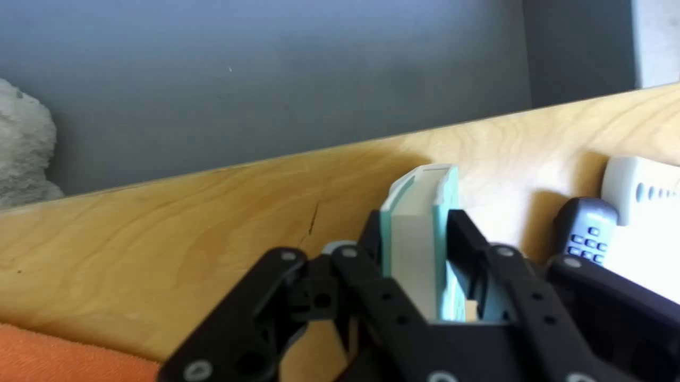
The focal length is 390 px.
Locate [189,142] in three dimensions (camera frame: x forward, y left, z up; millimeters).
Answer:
(447, 175, 58)

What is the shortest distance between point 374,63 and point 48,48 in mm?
358

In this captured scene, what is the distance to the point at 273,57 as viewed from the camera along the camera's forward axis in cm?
46.7

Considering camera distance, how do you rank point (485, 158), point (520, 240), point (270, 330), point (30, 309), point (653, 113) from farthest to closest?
point (653, 113) > point (520, 240) > point (485, 158) > point (30, 309) > point (270, 330)

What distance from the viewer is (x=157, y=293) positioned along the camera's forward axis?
9.27 inches

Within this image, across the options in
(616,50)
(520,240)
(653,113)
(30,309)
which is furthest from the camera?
(616,50)

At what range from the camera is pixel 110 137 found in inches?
16.54

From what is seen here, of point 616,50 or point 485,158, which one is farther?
point 616,50

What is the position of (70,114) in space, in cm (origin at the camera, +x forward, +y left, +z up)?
(40.5, 28.3, 8.2)

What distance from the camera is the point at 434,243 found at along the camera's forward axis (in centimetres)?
15.4

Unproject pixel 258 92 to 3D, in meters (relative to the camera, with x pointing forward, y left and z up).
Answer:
(0.466, 0.100, 0.120)

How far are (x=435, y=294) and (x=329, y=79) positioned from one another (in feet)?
1.282

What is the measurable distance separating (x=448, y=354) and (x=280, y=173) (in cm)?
19.2

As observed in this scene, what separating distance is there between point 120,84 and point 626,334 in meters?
0.470

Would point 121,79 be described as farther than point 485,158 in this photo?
Yes

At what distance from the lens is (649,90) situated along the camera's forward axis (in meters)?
0.352

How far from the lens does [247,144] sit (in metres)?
0.469

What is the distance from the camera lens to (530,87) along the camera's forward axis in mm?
585

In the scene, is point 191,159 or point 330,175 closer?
point 330,175

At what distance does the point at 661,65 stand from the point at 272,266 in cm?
53.5

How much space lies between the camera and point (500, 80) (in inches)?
22.46

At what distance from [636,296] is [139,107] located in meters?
0.457

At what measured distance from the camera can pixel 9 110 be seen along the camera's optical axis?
1.090 ft
